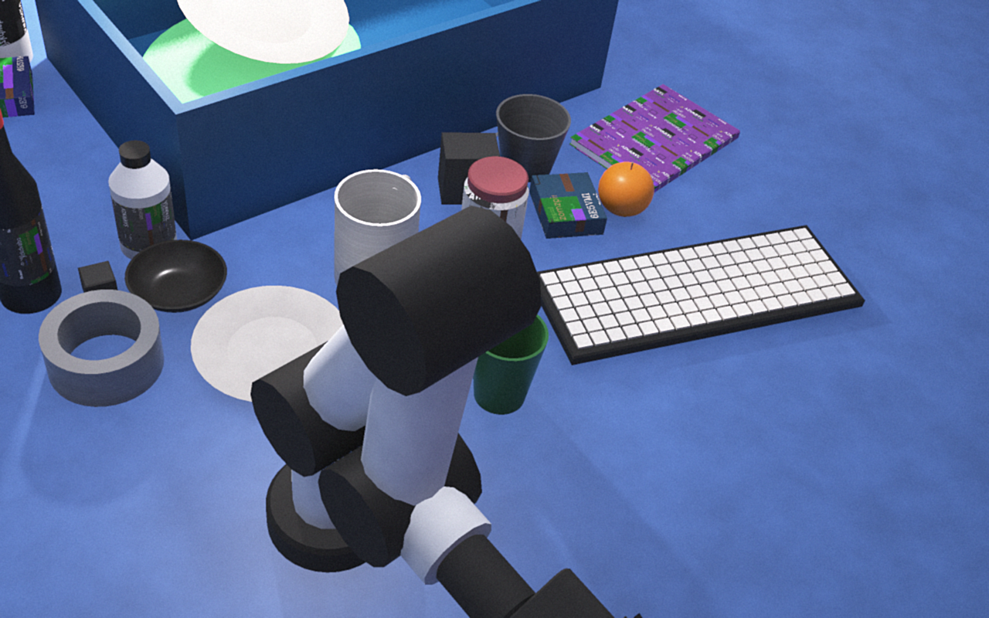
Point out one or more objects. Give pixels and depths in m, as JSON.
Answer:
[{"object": "box", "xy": [460, 160], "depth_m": 1.277}, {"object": "bowl", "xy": [176, 275], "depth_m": 1.193}]

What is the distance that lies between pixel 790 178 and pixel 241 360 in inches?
28.72

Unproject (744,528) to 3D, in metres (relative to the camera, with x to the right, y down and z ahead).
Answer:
(0.233, 0.204, 1.050)

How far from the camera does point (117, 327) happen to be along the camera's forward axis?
1.124 m

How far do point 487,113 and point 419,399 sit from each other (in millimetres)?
756

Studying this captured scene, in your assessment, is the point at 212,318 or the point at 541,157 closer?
the point at 212,318

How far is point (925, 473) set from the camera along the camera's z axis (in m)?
1.117

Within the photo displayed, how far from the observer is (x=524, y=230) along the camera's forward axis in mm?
1307

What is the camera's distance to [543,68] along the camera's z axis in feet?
4.670

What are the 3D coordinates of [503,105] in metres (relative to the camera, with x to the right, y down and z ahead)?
(0.011, -0.244, 1.349)

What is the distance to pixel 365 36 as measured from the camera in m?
1.545

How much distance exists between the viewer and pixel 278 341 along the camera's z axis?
1.143 metres

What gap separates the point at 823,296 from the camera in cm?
125.7

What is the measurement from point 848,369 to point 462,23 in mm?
575

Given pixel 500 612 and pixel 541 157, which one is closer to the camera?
pixel 500 612

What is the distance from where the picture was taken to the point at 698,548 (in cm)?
102.9

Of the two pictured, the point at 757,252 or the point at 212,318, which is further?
the point at 757,252

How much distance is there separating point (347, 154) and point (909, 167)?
0.732 m
